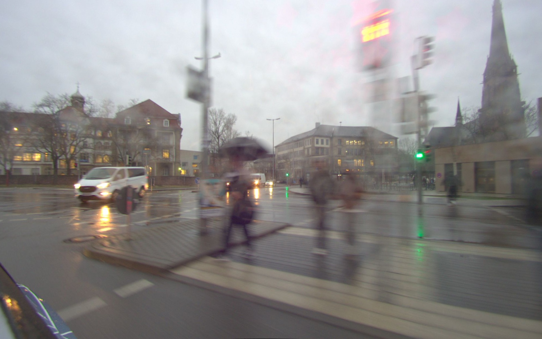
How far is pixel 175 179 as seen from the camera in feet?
216

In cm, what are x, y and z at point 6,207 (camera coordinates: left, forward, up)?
(1305, 1413, -191)

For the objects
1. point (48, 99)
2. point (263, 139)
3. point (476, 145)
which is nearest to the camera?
point (263, 139)

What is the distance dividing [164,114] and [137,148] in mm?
13113

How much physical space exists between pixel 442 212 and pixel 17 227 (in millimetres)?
33450

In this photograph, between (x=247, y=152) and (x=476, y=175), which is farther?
(x=476, y=175)

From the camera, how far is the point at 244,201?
486 centimetres

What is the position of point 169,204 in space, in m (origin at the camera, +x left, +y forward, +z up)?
(5.08, 14.67, -1.81)

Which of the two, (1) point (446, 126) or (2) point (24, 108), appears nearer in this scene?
(1) point (446, 126)

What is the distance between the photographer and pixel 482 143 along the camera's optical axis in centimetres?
2585

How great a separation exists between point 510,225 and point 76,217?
1215cm

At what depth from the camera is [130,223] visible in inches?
675

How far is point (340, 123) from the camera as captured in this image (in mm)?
5278

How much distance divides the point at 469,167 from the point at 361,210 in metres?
28.3

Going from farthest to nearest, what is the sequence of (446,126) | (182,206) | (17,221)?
(446,126) > (182,206) > (17,221)

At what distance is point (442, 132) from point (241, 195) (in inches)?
1233

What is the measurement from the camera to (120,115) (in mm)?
61801

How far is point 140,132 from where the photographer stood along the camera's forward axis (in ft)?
208

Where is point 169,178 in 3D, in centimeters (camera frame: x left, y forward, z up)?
(2255, 6530, -220)

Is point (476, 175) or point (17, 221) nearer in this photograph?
point (17, 221)

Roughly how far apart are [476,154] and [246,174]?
2937 cm

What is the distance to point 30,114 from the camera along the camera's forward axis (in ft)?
189

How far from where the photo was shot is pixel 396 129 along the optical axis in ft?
20.2
